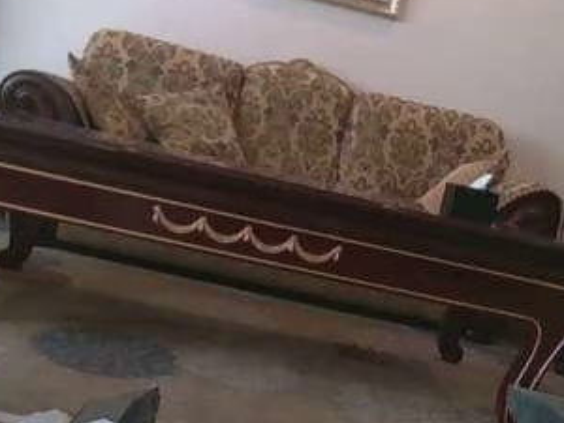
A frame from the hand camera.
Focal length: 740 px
> Guess how far point (534, 361) is from the lens.
about 179 centimeters
> Guess how far point (401, 388) is from the lens.
about 206 centimeters
> Guess how far point (252, 117) is from the lens.
about 347 centimeters
> Guess how far point (207, 49) is from the lens.
about 376 centimeters
> Guess how far point (521, 162) is from the lens.
about 379 centimeters
